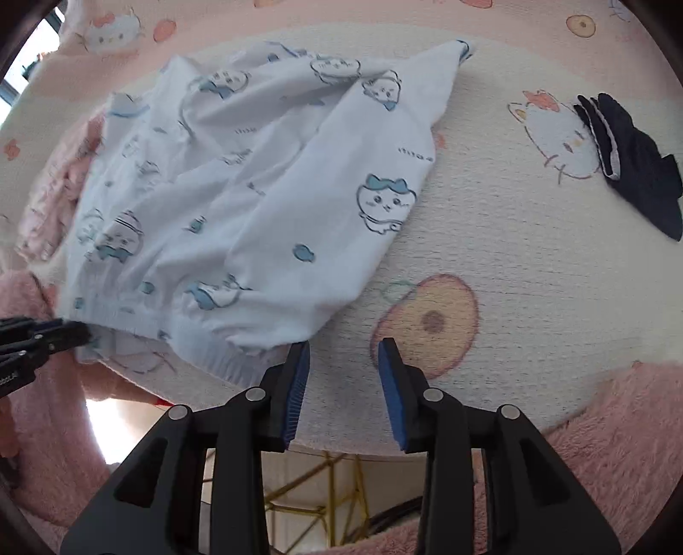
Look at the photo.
| depth reading for the point at (366, 77) | 15.1 centimetres |
| nearest to cam (the point at (320, 252)|the point at (392, 388)) | the point at (392, 388) |
| sensor-to-point at (442, 273) distance | 14.4 centimetres |
| true distance the point at (320, 252) to the point at (167, 396) | 15.3 centimetres |
| depth of the point at (374, 357) | 14.0 centimetres |
| sensor-to-point at (167, 396) distance | 14.7 centimetres |
| depth at the point at (465, 165) | 15.7 centimetres |
